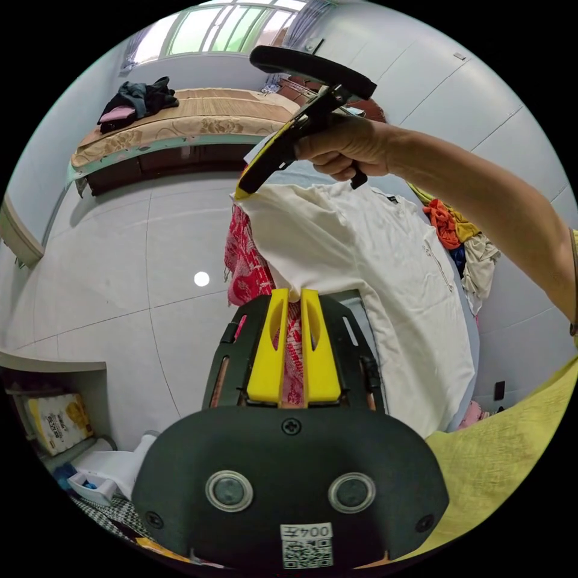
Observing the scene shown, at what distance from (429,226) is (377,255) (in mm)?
705

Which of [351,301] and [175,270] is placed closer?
[351,301]

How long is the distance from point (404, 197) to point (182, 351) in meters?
1.795

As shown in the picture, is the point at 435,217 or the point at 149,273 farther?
the point at 149,273

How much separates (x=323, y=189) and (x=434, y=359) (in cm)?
62.3

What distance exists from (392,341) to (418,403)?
0.215 meters

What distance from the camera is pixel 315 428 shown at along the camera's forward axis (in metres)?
0.046

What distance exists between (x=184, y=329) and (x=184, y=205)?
4.195ft

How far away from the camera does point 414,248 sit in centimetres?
54.9

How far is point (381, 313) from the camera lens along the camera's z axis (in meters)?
0.351

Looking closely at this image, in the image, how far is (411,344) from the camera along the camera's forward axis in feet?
1.215

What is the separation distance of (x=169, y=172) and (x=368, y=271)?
95.64 inches

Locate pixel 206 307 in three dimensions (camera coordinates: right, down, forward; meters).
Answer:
(-0.674, 0.097, 1.236)

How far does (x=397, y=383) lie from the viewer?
12.31 inches

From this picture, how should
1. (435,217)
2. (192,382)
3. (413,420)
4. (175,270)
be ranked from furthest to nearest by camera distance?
1. (175,270)
2. (192,382)
3. (435,217)
4. (413,420)

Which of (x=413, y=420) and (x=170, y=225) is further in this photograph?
(x=170, y=225)

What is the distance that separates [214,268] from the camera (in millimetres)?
1339

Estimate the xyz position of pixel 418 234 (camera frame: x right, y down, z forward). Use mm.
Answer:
(579, -279, 622)

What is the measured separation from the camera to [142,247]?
3.762 feet

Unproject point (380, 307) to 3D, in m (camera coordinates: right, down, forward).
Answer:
(0.202, 0.028, 0.356)

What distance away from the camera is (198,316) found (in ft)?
3.915

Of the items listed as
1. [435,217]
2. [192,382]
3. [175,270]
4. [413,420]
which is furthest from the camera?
[175,270]

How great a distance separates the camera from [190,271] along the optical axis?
127.2cm
